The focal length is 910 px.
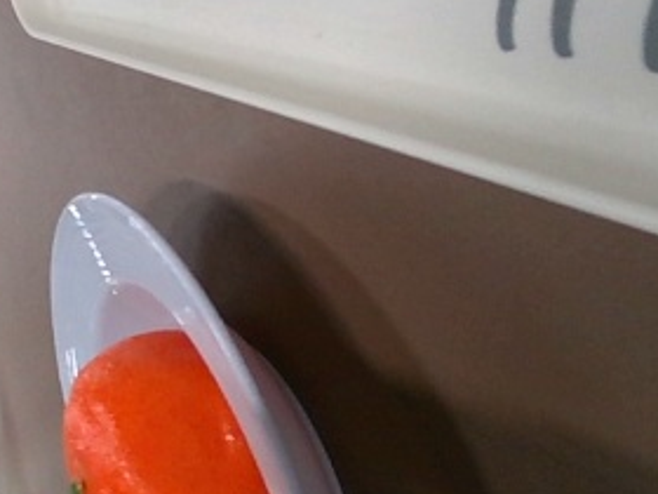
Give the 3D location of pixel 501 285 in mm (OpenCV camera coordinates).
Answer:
(31, 7, 172)

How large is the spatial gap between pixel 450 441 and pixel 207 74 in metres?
0.108

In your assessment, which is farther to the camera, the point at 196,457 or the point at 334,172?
the point at 196,457

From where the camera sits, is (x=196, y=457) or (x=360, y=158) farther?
(x=196, y=457)

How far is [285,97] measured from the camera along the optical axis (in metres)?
0.200

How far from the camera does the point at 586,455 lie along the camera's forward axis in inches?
6.49

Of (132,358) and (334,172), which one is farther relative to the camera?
(132,358)

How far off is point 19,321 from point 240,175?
1.401ft

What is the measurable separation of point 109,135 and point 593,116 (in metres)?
0.245

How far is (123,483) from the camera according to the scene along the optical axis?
245mm

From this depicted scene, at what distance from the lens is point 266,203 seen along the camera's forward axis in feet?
0.808

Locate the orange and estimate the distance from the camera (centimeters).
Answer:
(168, 459), 24.1 centimeters

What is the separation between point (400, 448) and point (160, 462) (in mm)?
66

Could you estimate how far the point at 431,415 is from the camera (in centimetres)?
20.4

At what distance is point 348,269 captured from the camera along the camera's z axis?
0.218 metres

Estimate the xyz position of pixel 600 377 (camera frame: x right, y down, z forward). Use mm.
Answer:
(44, 21, 157)

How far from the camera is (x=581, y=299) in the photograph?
6.14 inches

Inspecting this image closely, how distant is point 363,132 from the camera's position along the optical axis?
0.568 ft
